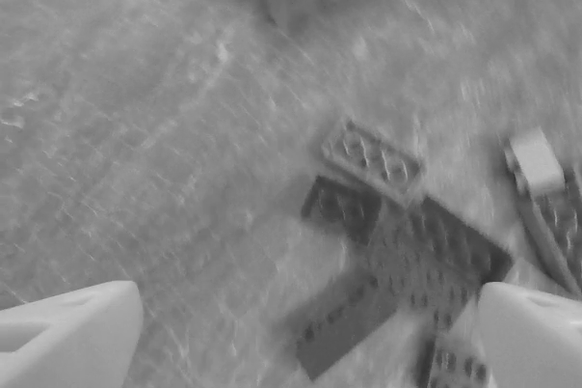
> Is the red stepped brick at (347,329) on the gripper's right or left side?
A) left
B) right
B
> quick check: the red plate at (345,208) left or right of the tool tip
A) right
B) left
A
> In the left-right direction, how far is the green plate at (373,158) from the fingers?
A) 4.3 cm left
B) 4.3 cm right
B
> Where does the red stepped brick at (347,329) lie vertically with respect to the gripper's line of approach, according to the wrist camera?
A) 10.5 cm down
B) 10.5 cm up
A
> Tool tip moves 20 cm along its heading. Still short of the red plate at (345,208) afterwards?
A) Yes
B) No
B
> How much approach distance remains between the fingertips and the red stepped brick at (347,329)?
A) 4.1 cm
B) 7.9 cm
B
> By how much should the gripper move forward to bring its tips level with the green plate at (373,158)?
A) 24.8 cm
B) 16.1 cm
B
